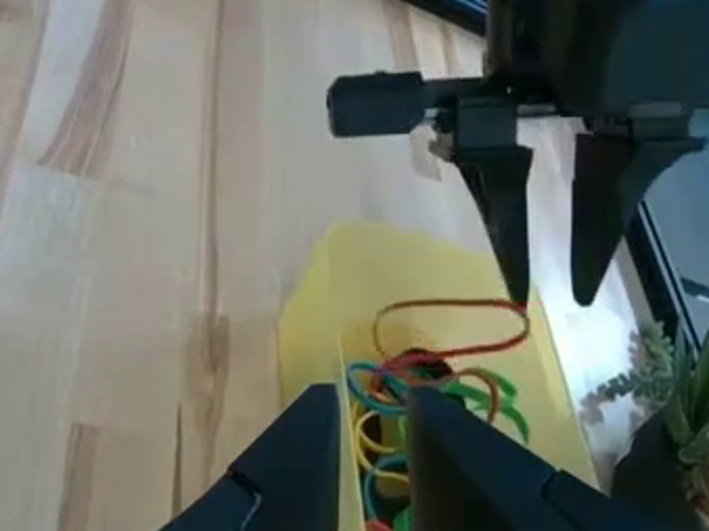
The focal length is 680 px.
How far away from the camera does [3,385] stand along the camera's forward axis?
26.0 centimetres

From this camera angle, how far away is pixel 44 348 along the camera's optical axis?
27.7 centimetres

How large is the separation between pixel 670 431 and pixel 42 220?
330 millimetres

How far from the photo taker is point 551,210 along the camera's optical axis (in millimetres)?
533

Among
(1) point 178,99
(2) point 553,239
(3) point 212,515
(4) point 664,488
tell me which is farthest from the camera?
(2) point 553,239

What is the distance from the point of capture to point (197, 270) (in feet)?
1.107

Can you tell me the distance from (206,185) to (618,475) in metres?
0.284

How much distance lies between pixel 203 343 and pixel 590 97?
19.4cm

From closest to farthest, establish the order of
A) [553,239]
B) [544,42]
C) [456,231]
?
[544,42] < [456,231] < [553,239]

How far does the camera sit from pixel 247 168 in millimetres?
393

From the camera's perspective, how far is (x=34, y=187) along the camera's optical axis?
316 mm

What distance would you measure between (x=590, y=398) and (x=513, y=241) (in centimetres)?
20.3

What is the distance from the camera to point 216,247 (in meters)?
0.351

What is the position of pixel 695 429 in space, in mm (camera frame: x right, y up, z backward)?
(173, -84, -349)

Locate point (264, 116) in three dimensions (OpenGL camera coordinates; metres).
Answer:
(-0.056, 0.092, -0.425)

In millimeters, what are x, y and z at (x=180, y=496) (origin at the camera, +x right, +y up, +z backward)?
(-72, -95, -272)

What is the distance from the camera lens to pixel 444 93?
25.9cm

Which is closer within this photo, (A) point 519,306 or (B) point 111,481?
(B) point 111,481

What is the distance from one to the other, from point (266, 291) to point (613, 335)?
0.266 m

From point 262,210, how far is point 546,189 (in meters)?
0.262

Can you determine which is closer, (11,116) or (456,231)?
(11,116)

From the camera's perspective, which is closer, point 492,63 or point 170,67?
point 492,63

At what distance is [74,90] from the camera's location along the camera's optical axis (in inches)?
14.16
